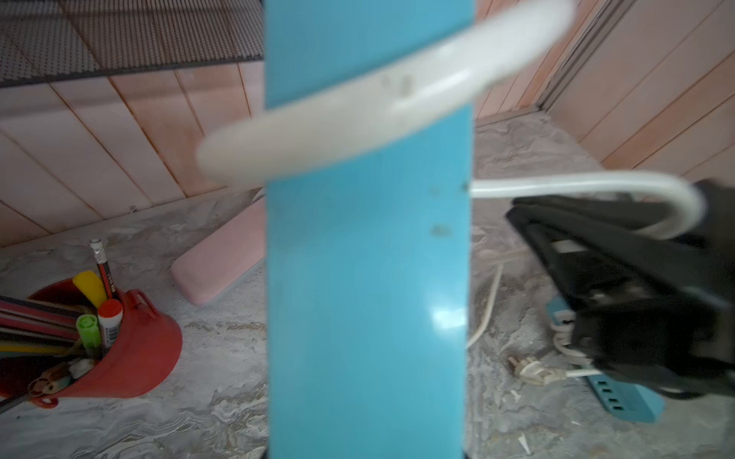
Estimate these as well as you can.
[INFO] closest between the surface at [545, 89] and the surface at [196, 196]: the surface at [196, 196]
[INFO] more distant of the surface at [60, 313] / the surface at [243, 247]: the surface at [243, 247]
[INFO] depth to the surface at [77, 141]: 28 cm
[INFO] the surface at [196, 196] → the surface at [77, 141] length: 15 cm
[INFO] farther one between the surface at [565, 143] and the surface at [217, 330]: the surface at [565, 143]
